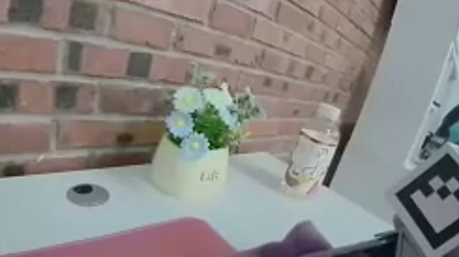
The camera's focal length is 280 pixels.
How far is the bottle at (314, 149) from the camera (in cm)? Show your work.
Physical size ≈ 17.6 cm
Edges: (296, 194), (332, 106)
Apparent size = √((332 - 296)² + (194 - 106)²) = 95 px
Distance = focal length · physical size / apparent size = 280 · 17.6 / 95 = 51.9 cm
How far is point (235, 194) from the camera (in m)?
0.48
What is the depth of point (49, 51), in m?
0.33
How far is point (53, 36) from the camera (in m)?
0.33
